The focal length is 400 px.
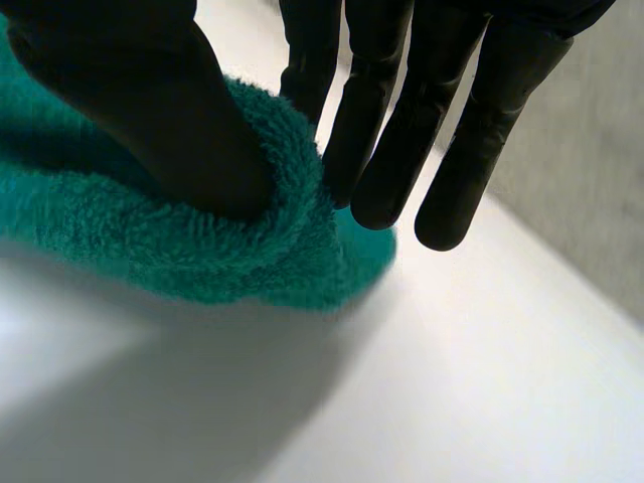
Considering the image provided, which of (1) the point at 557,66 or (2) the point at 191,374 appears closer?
(2) the point at 191,374

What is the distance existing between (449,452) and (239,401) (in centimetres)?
10.9

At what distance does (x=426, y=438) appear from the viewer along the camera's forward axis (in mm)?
191

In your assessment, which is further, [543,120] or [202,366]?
[543,120]

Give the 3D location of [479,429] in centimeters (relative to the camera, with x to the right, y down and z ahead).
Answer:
(8.7, 10.4, 21.3)

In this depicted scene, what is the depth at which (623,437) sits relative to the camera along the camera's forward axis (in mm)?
292

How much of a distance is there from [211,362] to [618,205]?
592 millimetres

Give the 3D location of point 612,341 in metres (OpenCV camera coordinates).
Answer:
(0.326, 0.115, 0.435)

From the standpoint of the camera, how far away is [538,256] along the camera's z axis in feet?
1.745

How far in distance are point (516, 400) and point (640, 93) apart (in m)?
0.468

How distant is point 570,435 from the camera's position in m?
0.256

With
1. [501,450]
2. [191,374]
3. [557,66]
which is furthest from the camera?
[557,66]

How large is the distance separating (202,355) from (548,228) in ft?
1.899

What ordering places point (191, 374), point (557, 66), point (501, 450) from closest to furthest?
1. point (191, 374)
2. point (501, 450)
3. point (557, 66)

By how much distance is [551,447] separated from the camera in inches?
9.29

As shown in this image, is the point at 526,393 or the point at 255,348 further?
the point at 526,393

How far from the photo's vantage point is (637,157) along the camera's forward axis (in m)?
0.510

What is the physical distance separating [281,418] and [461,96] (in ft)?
1.891

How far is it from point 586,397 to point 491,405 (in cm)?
12.9

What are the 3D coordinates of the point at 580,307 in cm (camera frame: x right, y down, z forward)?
(30.9, 8.2, 46.3)

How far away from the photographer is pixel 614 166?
525 mm

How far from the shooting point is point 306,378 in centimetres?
17.8

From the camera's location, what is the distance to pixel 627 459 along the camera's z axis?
274mm
